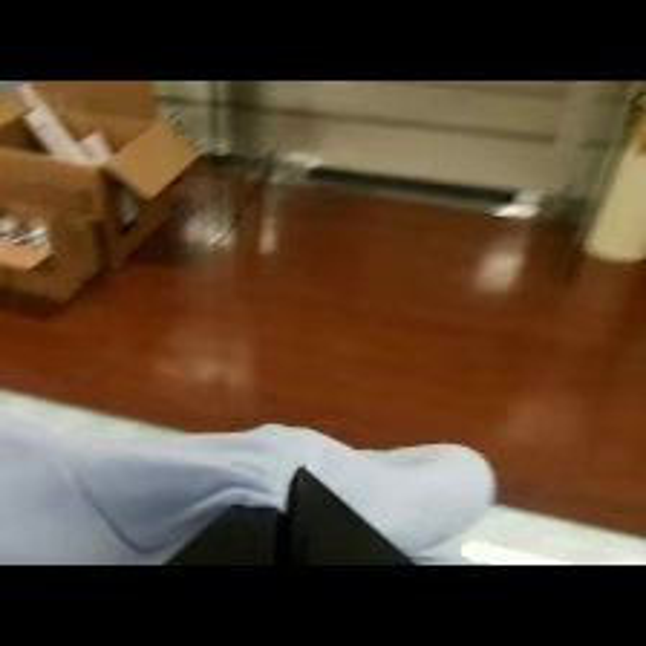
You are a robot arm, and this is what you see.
Is the surface at (543,462) farther from the camera than the surface at (503,252)? Answer: No
Which one's further back, the surface at (139,324) or the surface at (269,540)? Answer: The surface at (139,324) is the more distant one.
distance from camera to the surface at (154,327)? Answer: Looks like 40.3 inches.
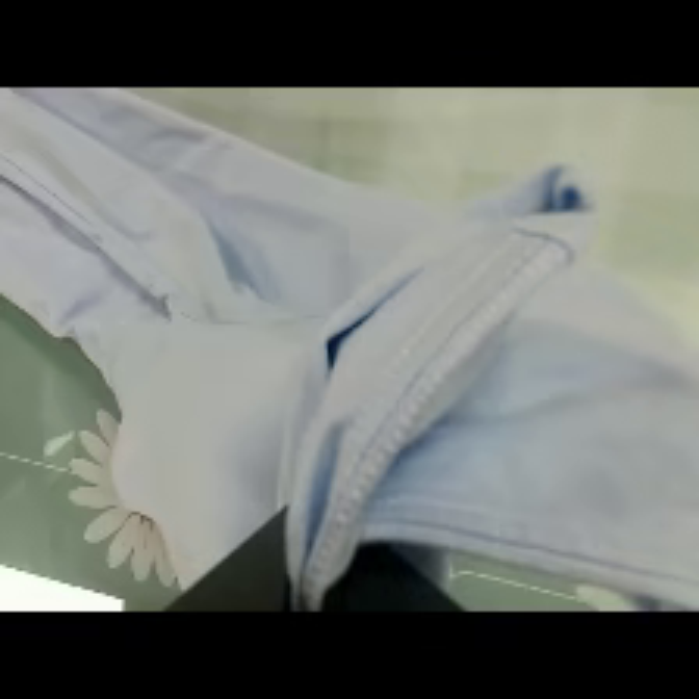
Which one's further back, the surface at (600,113) or the surface at (226,110)? Answer: The surface at (226,110) is the more distant one.
distance from camera to the surface at (294,138)? Answer: Looks like 15.2 inches.
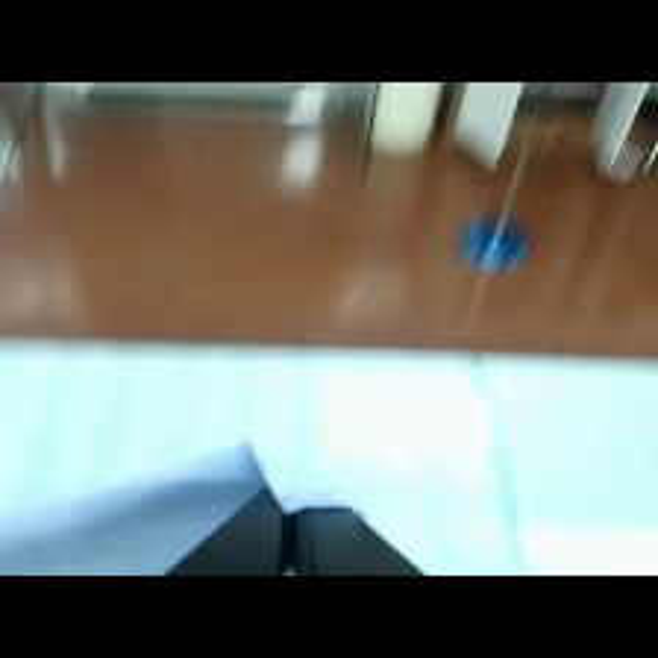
Which one's further back, the surface at (536,330) or the surface at (221,539)? Answer: The surface at (536,330) is the more distant one.
distance from camera to the surface at (603,318)? Answer: Looks like 30.8 inches.
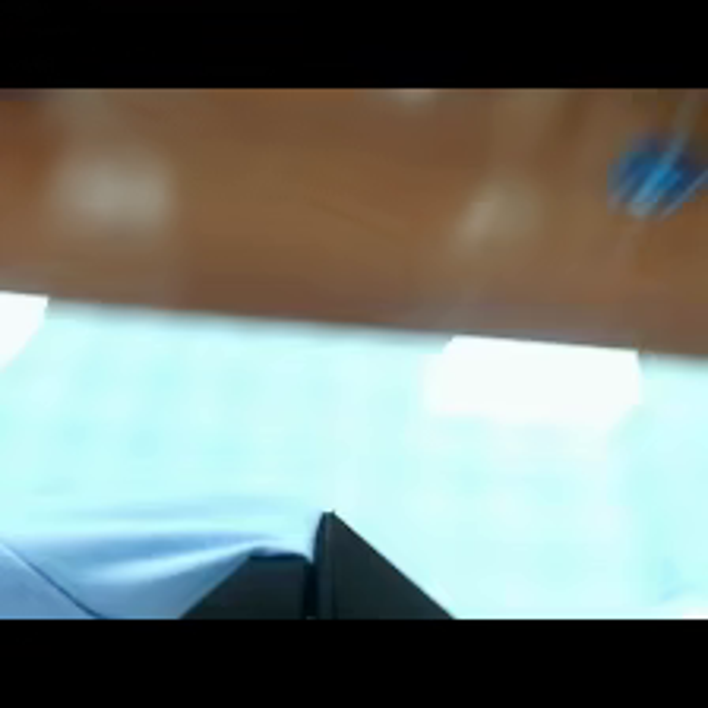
Which one's further back, the surface at (257,181) or the surface at (548,434)? Answer: The surface at (257,181) is the more distant one.
distance from camera to the surface at (611,162)? Answer: Looks like 36.2 inches.
